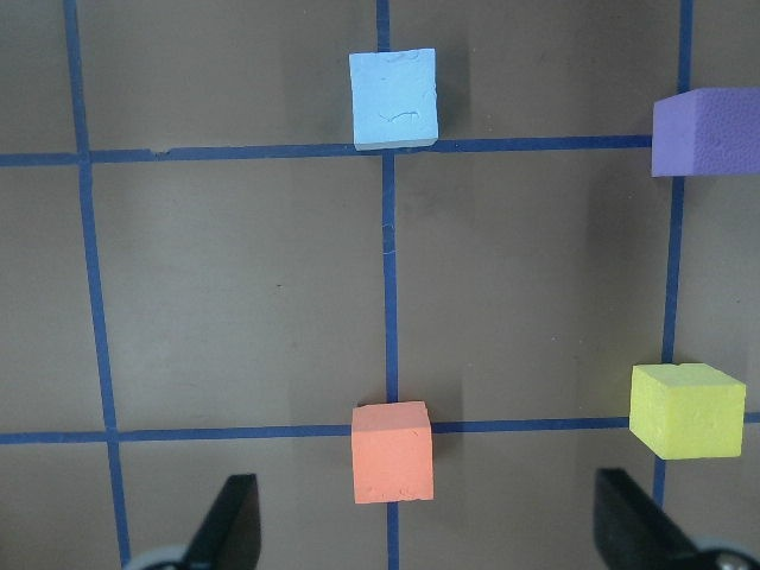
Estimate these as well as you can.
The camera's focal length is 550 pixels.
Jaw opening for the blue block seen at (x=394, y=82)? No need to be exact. About 56 millimetres.
